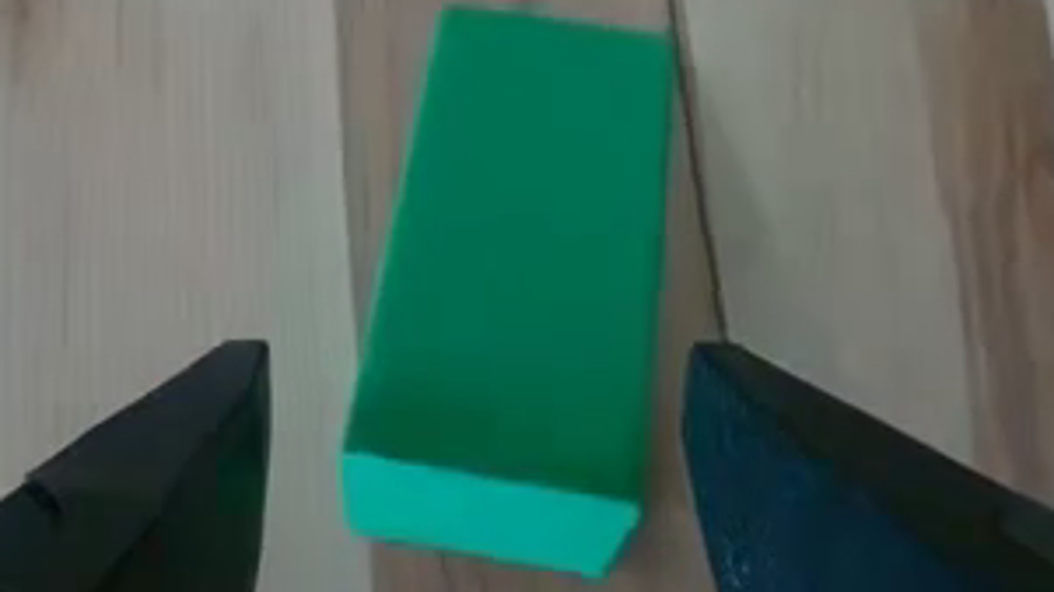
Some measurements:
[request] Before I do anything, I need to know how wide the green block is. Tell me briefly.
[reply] Around 29 millimeters across.
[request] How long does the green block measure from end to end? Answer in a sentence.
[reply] It comes to about 63 millimeters.
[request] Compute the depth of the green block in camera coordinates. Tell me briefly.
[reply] About 112 millimeters.
